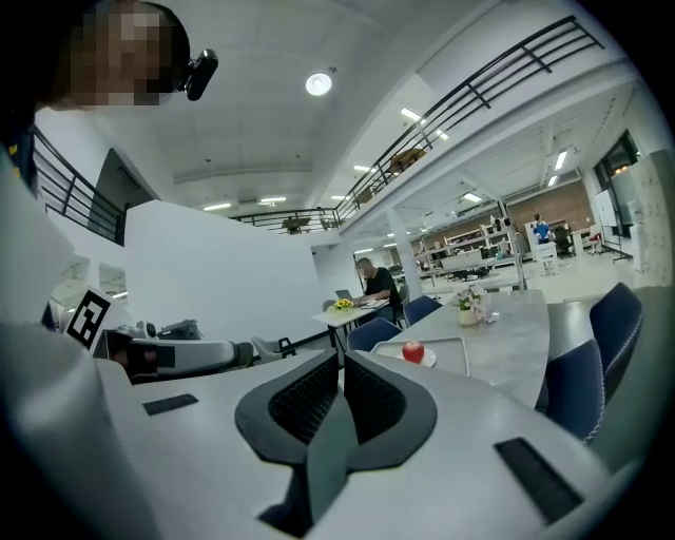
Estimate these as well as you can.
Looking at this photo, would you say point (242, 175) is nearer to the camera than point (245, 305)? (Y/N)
N.
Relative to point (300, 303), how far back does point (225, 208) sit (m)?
~2.30 m.
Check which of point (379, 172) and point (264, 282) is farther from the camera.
Point (379, 172).
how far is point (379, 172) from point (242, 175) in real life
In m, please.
~4.53 m.
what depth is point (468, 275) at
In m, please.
~4.14 m.
